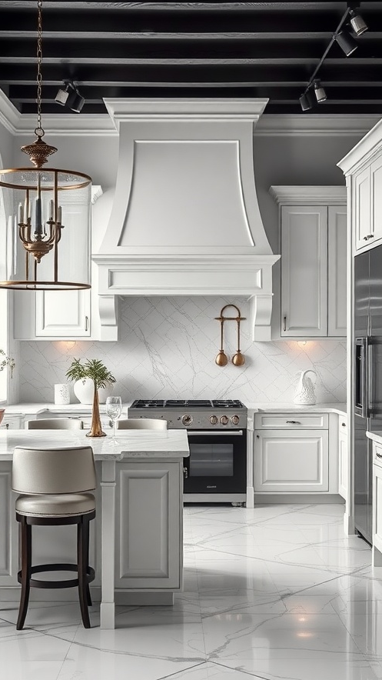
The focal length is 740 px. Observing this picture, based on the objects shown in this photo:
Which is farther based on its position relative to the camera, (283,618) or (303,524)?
(303,524)

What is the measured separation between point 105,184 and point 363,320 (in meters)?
2.77

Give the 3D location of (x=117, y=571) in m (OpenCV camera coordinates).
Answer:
(-0.37, 1.17, 3.70)

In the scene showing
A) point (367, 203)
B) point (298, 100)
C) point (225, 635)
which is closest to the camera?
point (225, 635)

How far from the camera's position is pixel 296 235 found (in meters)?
6.40

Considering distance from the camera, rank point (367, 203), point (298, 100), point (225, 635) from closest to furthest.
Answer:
point (225, 635), point (367, 203), point (298, 100)

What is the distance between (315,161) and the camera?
21.8ft

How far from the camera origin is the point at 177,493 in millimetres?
3709

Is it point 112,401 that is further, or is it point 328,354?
point 328,354

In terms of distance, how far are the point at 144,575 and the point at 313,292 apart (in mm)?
3403

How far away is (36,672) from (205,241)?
3.80m

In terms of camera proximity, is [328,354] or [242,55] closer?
[242,55]

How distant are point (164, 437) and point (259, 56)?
2766mm

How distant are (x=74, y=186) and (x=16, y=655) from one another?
6.85 feet

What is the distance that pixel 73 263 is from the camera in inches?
133

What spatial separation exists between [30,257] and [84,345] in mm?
3392

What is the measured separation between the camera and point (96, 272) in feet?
20.9

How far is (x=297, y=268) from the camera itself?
641 cm

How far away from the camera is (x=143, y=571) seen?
3.70 m

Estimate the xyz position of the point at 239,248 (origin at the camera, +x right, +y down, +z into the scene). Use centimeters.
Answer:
(39, -74, 597)

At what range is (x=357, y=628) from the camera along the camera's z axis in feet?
11.5

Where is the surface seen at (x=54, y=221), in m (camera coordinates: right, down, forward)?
(-0.61, -0.53, 3.28)

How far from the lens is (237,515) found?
19.5 feet
